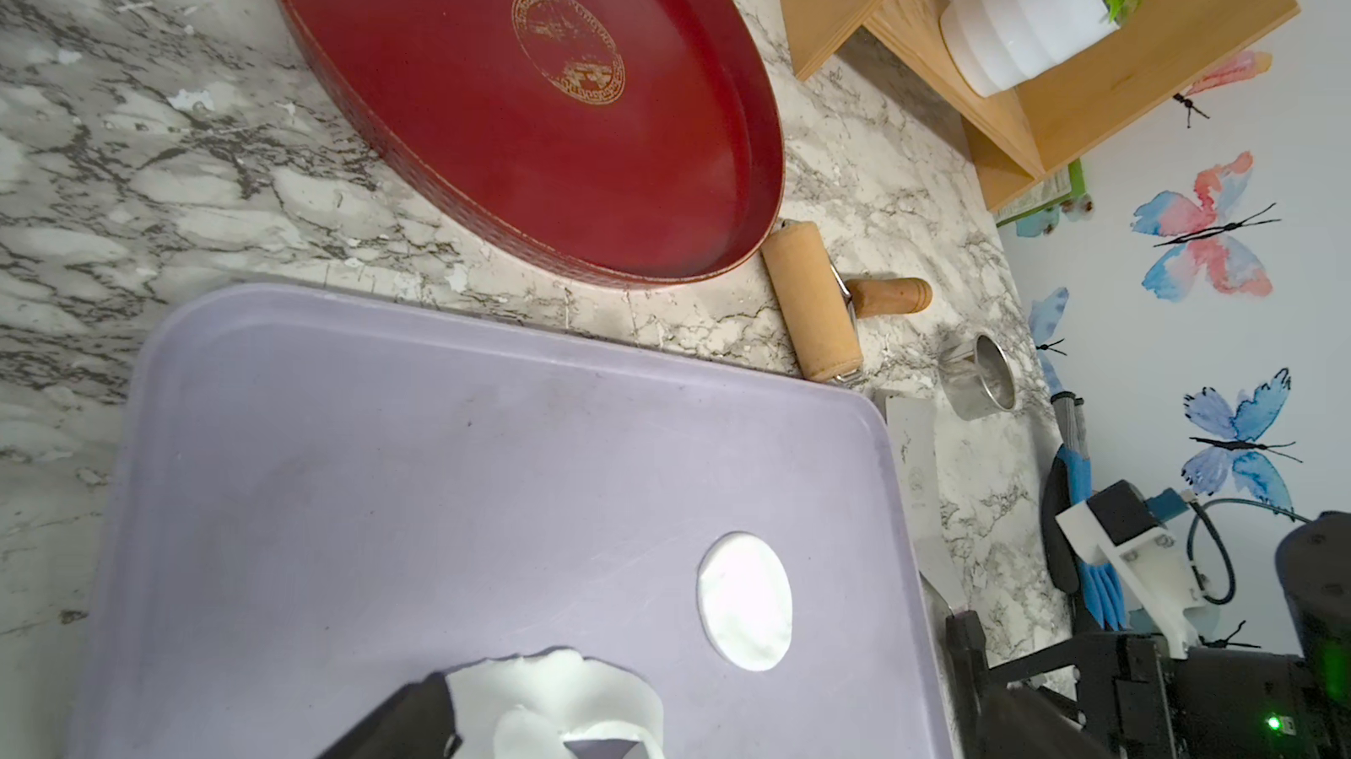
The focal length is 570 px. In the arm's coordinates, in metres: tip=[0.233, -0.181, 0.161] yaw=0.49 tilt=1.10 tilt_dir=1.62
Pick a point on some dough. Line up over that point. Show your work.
Dough: pixel (747, 610)
Where the gripper would land: (448, 704)
Error right in the picture: about 0.141 m
Error up in the picture: about 0.038 m
Picture right, in the arm's axes = (cos(yaw), sin(yaw)) = (cos(0.49), sin(0.49)) = (0.882, 0.471)
Picture up, in the arm's axes = (-sin(yaw), cos(yaw)) = (-0.471, 0.882)
Move = error right * picture right + error up * picture up = 0.141 * (0.882, 0.471) + 0.038 * (-0.471, 0.882) = (0.106, 0.100) m
New position = tip + move = (0.233, -0.181) + (0.106, 0.100) = (0.339, -0.081) m
Distance to move = sqrt(0.106^2 + 0.100^2) = 0.146 m
Lined up to begin with (within 0.02 m)? 0.146 >= 0.02, so no
